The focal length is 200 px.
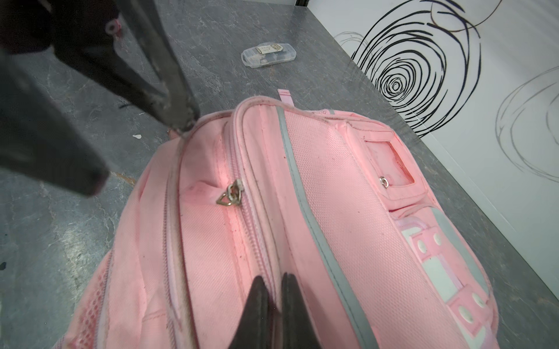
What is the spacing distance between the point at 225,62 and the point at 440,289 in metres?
0.457

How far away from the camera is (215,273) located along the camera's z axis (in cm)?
10.0

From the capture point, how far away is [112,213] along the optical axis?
8.65 inches

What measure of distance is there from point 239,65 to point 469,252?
466 mm

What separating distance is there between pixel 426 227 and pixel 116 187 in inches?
14.37

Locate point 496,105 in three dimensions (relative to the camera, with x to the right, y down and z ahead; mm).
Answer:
(456, -130, 397)

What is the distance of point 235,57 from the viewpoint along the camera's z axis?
41.4 cm

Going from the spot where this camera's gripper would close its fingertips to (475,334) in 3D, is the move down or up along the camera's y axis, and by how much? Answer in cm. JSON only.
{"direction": "down", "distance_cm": 7.6}

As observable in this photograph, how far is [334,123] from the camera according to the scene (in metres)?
0.249

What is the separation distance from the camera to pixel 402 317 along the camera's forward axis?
12.8 centimetres

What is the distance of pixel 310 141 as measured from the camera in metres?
0.182

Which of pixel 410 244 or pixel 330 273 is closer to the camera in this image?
pixel 330 273

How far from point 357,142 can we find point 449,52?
0.408 meters

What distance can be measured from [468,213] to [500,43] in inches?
12.37

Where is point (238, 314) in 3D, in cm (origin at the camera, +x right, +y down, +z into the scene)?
(-1.7, 6.3, 9.3)

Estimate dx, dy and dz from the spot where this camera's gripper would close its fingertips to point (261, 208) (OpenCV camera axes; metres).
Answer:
(-0.005, -0.033, 0.007)

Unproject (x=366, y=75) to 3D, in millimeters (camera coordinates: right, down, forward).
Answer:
(284, -279, 593)

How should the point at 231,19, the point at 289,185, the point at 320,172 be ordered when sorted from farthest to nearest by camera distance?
the point at 231,19, the point at 320,172, the point at 289,185

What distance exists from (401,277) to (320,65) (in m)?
0.490

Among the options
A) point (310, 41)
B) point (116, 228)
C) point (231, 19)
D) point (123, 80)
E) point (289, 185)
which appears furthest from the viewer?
point (310, 41)

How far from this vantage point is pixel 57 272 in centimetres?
18.4

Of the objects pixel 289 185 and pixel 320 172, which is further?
pixel 320 172

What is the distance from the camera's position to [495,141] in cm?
41.0

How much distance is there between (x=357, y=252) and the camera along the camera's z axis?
0.144 meters

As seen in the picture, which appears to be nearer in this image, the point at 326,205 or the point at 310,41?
the point at 326,205

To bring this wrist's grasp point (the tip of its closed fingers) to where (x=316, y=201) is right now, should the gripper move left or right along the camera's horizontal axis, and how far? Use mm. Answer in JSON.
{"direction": "right", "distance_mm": 35}

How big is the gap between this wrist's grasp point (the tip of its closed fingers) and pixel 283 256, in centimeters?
1.4
